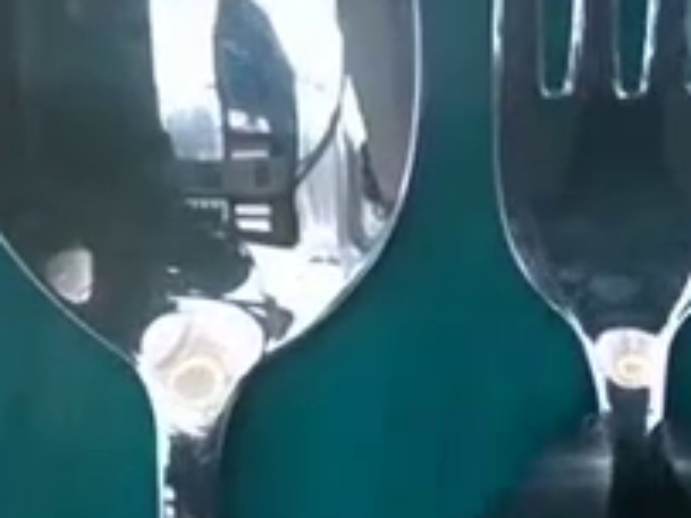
Operator: how far the fork at (x=624, y=189) from the point at (x=100, y=107)
Robot: approx 2.0 inches
Operator: Along the viewing direction, how far away is the point at (x=100, y=107)?
Robot: The point at (x=100, y=107) sits about 4.3 inches away.
Operator: Distance of the spoon at (x=168, y=46) from the lens?
Robot: 4.2 inches from the camera.
